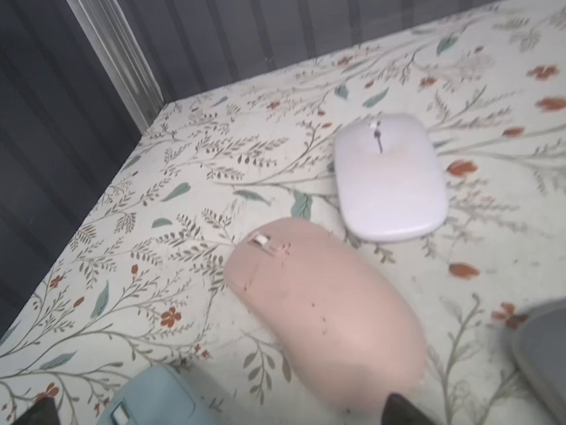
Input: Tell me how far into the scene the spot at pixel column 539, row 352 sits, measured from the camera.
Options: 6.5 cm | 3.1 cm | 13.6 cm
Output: 13.6 cm
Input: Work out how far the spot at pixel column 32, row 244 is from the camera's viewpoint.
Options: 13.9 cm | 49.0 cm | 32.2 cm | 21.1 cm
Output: 32.2 cm
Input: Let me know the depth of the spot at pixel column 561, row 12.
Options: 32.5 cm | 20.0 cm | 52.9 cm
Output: 32.5 cm
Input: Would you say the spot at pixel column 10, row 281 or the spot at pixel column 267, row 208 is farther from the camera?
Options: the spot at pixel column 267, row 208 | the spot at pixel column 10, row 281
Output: the spot at pixel column 10, row 281
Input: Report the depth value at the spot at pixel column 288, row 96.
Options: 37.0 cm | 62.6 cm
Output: 37.0 cm
